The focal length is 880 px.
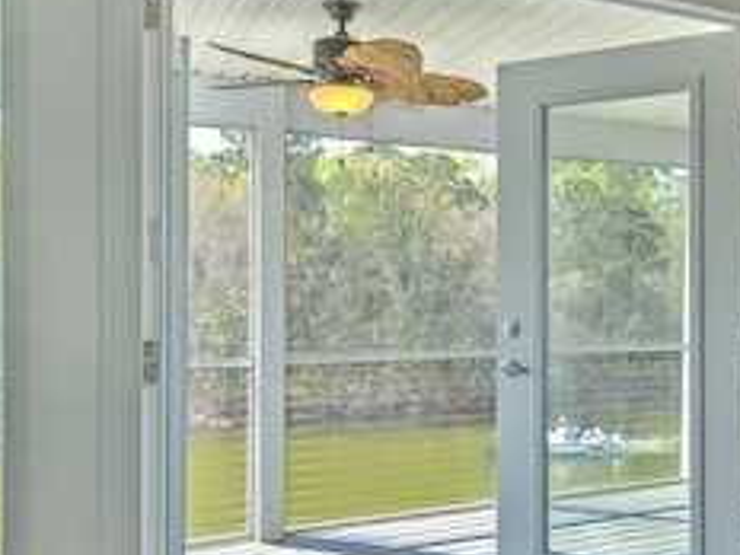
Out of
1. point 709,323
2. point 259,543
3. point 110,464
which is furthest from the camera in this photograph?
point 259,543

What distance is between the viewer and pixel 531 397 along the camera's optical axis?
3.19 metres

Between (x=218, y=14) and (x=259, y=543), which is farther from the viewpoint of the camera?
(x=259, y=543)

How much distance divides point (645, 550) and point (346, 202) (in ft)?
9.23

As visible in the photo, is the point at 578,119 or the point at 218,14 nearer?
the point at 578,119

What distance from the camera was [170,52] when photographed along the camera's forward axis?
2.26 m

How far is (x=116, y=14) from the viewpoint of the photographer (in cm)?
201

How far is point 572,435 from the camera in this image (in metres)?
3.17

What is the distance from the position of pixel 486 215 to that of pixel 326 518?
2071mm

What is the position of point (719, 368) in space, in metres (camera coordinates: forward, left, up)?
(2.78, -1.18, -0.31)

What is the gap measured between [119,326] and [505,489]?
5.94ft

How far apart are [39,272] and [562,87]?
2003mm

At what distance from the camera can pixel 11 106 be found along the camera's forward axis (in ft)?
6.42

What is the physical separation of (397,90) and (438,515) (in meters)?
2.70

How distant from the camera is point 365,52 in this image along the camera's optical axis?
3.39 metres

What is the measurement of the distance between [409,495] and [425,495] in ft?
0.36

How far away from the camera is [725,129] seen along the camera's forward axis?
282 centimetres

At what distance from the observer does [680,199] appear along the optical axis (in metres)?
2.97

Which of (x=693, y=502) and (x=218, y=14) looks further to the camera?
(x=218, y=14)

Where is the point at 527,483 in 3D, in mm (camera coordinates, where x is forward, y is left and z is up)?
(3193, -605, -776)

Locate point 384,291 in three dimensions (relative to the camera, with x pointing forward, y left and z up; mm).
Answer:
(5243, -123, -101)

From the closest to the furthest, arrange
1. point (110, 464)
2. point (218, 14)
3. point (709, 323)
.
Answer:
point (110, 464), point (709, 323), point (218, 14)

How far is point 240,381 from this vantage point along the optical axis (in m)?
4.96
